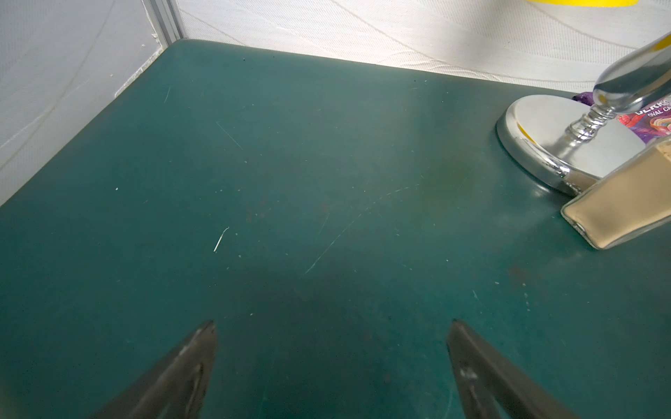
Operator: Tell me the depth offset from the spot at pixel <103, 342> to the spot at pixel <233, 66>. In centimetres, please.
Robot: 17.8 cm.
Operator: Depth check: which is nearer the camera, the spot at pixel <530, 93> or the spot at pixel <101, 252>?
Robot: The spot at pixel <101, 252>.
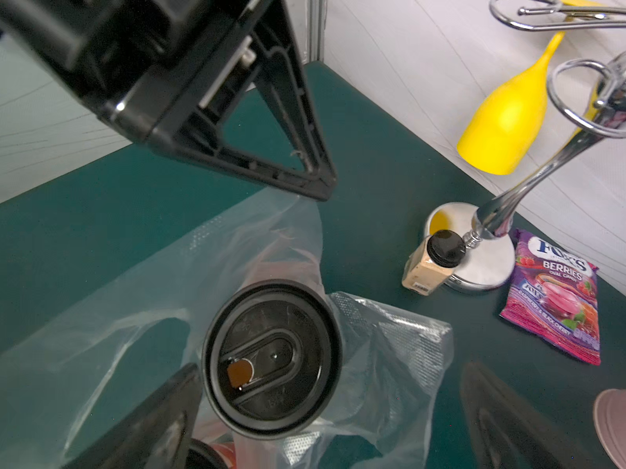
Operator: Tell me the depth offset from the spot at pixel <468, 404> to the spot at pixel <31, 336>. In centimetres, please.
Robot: 25.5 cm.
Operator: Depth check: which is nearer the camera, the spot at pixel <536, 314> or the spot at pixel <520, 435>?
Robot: The spot at pixel <520, 435>.
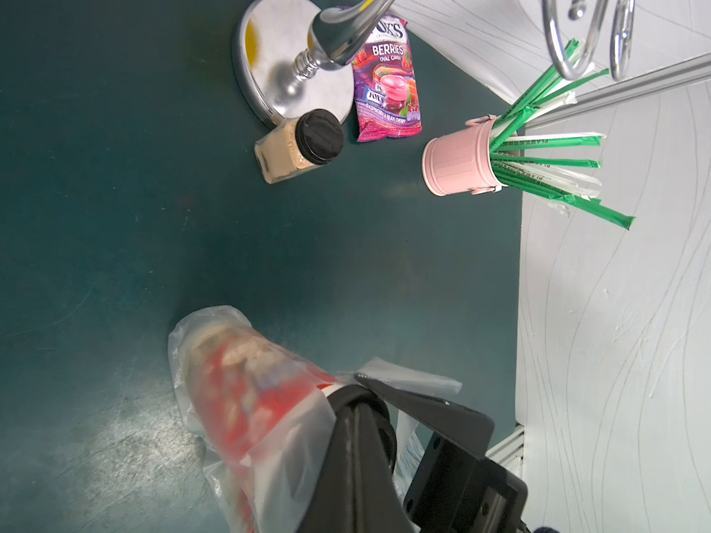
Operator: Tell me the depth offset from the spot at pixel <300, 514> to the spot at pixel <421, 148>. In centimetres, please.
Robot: 35.2 cm.
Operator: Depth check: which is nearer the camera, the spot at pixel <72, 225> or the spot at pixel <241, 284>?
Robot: The spot at pixel <72, 225>.
